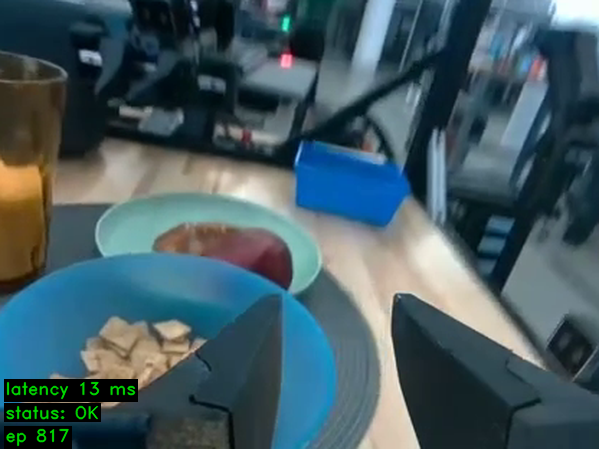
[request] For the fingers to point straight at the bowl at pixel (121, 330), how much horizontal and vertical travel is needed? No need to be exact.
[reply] About 12 cm left and 11 cm down.
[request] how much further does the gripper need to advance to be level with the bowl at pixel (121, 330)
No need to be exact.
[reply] Approximately 16 cm.
